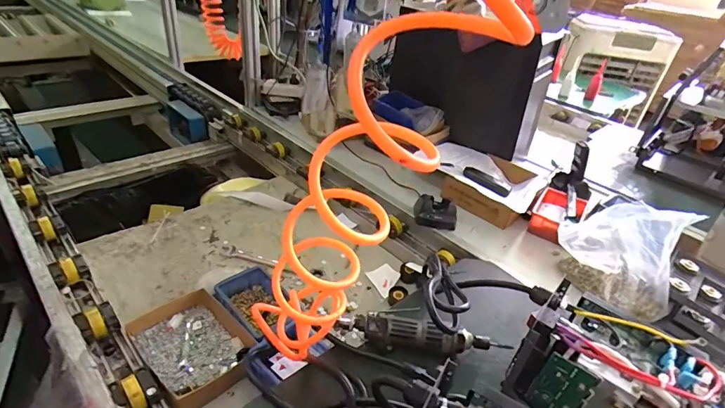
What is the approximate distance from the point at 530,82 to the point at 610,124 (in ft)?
2.42

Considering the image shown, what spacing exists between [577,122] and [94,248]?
5.510 feet

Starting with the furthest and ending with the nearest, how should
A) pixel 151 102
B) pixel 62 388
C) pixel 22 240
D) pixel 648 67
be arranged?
pixel 648 67
pixel 151 102
pixel 22 240
pixel 62 388

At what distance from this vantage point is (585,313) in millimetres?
468

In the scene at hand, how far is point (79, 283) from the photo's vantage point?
0.67 metres

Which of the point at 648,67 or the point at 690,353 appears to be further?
the point at 648,67

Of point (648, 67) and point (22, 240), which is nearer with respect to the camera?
point (22, 240)

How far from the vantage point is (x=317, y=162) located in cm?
29.3

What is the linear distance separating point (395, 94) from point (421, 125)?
0.405 feet

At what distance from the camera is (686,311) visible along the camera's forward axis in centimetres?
64.8

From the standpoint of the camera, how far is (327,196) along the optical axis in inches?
14.61

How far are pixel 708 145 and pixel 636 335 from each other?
3.216ft

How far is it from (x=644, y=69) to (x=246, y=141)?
2.14m

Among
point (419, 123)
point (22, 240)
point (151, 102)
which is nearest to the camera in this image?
point (22, 240)

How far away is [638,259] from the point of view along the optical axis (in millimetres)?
685

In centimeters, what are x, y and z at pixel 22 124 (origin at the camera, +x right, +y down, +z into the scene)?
(-100.0, -23.3, 117.8)

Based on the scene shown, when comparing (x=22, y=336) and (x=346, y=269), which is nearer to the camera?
(x=346, y=269)

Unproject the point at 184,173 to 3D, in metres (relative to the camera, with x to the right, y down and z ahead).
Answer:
(-0.501, -0.086, 1.126)

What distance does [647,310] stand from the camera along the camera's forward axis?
66.6cm

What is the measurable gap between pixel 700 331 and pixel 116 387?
0.87 m

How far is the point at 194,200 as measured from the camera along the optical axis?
1102mm

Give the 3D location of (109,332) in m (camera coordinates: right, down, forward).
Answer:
(-0.378, 0.192, 0.599)

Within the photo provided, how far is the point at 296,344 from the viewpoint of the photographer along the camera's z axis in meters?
0.45
